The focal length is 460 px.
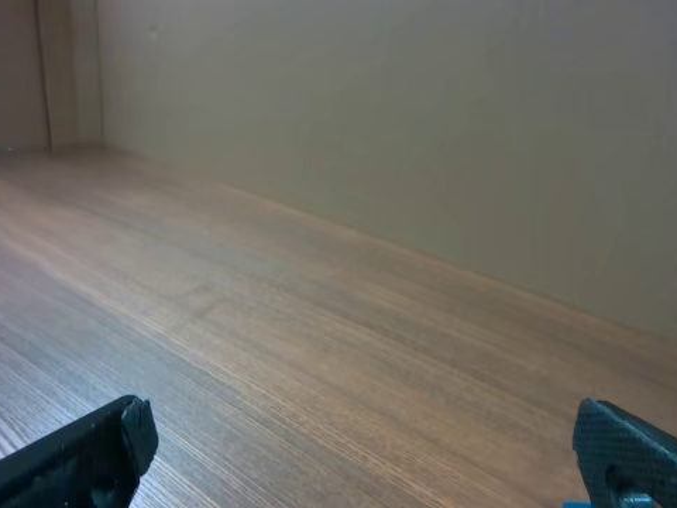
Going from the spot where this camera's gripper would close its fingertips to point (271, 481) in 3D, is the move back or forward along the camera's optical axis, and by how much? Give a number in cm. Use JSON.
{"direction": "forward", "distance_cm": 20.4}

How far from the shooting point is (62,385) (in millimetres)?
354

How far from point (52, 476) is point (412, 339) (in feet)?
1.375

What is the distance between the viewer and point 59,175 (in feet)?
2.563

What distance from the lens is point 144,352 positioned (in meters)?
0.400

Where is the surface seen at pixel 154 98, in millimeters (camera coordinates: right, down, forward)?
(-348, -296, 885)

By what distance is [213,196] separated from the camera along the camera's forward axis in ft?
2.572

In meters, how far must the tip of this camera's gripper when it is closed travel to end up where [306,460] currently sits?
0.248

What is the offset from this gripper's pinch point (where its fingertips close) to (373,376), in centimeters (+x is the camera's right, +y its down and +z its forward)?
(2.6, 7.4, 31.2)

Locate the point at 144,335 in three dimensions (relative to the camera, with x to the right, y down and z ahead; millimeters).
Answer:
(-174, 73, 422)

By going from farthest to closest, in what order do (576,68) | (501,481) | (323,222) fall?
(323,222) > (576,68) > (501,481)

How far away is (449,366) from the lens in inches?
17.00

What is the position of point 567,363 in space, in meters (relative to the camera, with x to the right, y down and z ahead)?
(0.238, 0.113, 0.459)

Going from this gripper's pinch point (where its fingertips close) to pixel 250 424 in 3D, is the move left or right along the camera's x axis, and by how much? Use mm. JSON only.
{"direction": "left", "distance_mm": 70}

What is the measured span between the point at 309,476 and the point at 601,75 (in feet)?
1.605

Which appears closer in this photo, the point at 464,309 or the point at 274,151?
the point at 464,309

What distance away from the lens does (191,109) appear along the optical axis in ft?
2.755

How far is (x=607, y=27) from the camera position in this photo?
18.16 inches

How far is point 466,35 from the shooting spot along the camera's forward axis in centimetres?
54.3

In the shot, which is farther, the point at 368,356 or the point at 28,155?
the point at 28,155

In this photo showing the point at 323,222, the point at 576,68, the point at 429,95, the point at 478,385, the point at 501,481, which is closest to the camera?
the point at 501,481

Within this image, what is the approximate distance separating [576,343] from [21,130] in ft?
3.268

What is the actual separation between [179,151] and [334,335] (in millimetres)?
597

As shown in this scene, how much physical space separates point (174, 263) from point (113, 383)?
21.1 cm

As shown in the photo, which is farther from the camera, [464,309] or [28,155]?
[28,155]

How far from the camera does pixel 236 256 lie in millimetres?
589

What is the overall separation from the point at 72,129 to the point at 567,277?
3.132 ft
